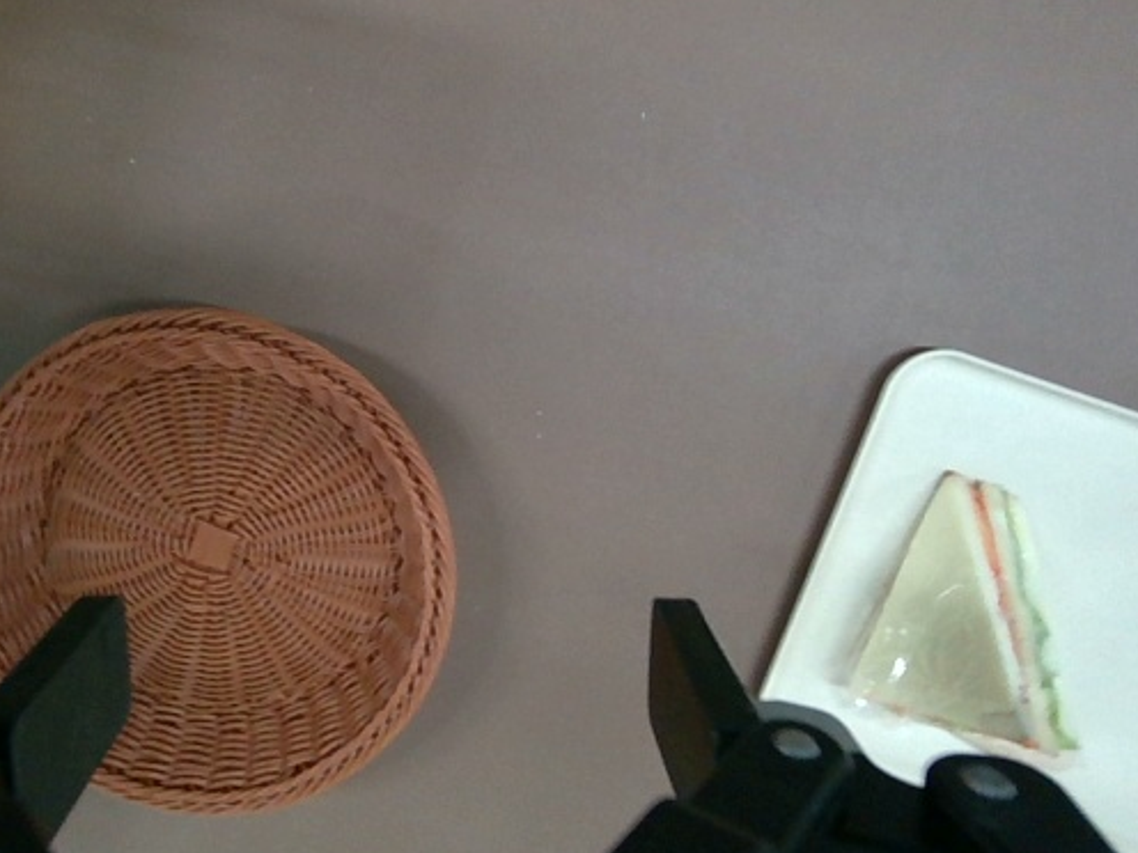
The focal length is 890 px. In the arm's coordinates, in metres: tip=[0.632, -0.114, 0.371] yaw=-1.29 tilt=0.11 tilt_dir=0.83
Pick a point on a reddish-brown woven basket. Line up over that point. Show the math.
Reddish-brown woven basket: pixel (193, 464)
Going straight down, the gripper lands at: (475, 363)
Offset right in the image ~ -0.166 m
Offset up in the image ~ -0.057 m
Image right, in the arm's axes = (cos(yaw), sin(yaw)) = (cos(-1.29), sin(-1.29)) = (0.277, -0.961)
Image up, in the arm's axes = (-sin(yaw), cos(yaw)) = (0.961, 0.277)
Move = offset right * image right + offset up * image up = -0.166 * (0.277, -0.961) + (-0.057) * (0.961, 0.277) = (-0.101, 0.144) m
Goal = tip + move = (0.632, -0.114) + (-0.101, 0.144) = (0.531, 0.030) m
Distance to move = sqrt((-0.101)**2 + 0.144**2) = 0.176 m
Lined up to begin with (within 0.02 m)? 0.176 >= 0.02, so no
